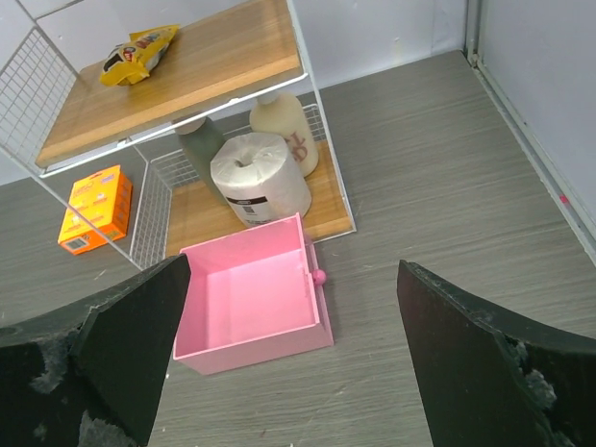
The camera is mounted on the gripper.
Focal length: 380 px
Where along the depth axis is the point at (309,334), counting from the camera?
The camera is 15.7 in from the point at (309,334).
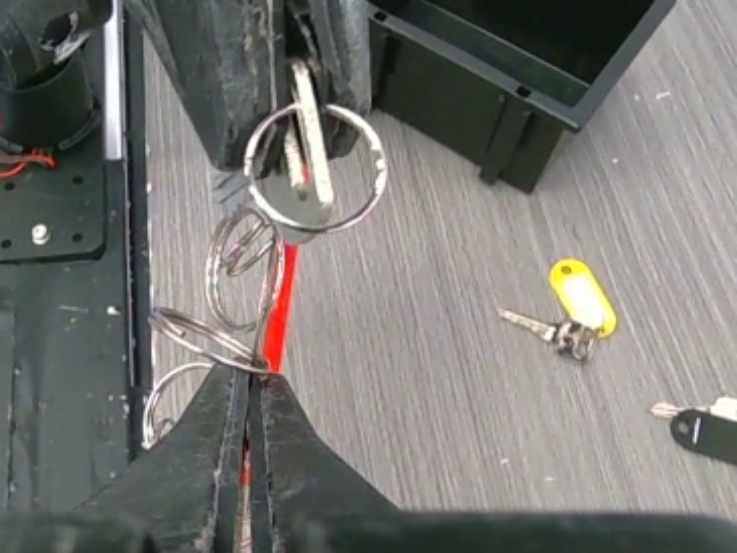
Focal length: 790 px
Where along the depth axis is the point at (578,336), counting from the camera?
The camera is 17.4 in from the point at (578,336).
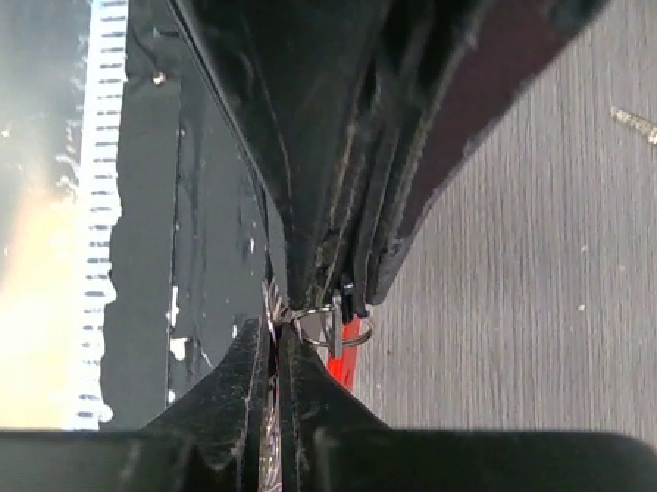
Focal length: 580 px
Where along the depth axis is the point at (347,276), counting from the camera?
The camera is 4.0 in from the point at (347,276).
